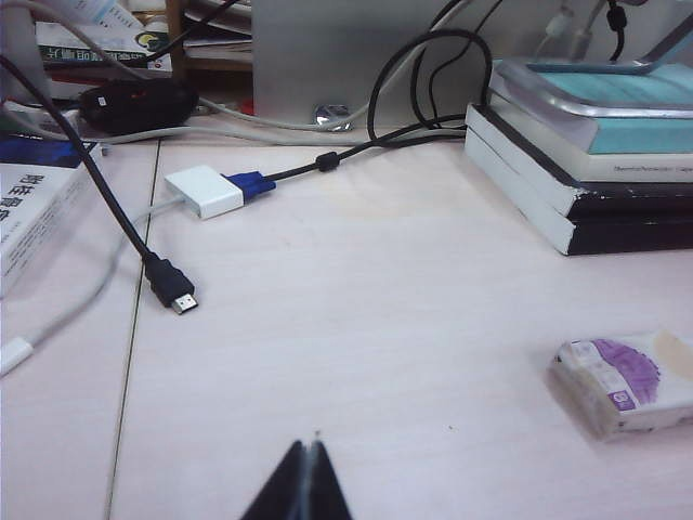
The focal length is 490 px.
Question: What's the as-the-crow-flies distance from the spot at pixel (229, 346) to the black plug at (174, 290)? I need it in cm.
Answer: roughly 5 cm

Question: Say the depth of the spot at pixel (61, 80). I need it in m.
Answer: roughly 0.51 m

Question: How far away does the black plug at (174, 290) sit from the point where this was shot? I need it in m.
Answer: roughly 0.30 m

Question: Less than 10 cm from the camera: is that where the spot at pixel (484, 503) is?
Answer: nope

